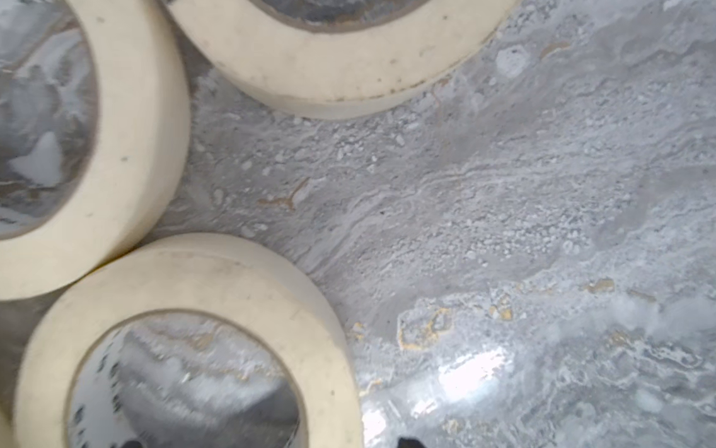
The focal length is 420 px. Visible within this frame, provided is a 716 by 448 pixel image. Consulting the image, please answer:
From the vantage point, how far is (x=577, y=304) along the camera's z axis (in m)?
0.176

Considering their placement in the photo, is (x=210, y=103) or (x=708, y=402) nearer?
(x=210, y=103)

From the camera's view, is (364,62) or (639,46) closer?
(364,62)

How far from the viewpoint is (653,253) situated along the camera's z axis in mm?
178

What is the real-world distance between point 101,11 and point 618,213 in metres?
0.185

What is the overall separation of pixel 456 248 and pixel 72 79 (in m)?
0.157

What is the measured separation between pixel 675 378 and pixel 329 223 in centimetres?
13.9

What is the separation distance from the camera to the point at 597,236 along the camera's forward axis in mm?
175

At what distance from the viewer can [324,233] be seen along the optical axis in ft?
0.530

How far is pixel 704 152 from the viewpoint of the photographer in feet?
0.579

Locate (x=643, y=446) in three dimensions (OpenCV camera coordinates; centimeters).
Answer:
(10.4, 7.8, 18.4)

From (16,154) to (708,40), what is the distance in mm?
254

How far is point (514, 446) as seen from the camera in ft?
0.586

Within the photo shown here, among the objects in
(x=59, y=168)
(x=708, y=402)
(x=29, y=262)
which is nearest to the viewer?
(x=29, y=262)

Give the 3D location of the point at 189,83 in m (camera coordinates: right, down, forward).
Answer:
(-0.064, -0.049, 0.150)

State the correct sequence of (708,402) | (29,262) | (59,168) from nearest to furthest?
(29,262) → (59,168) → (708,402)

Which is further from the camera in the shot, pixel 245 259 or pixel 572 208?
pixel 572 208

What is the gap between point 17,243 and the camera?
0.372ft

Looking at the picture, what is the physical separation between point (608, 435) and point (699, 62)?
0.424ft

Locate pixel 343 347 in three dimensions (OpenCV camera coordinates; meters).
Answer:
(-0.006, 0.036, 0.134)

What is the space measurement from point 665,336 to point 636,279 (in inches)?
0.89

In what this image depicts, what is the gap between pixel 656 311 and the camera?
7.07 inches

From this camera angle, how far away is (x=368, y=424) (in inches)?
6.73
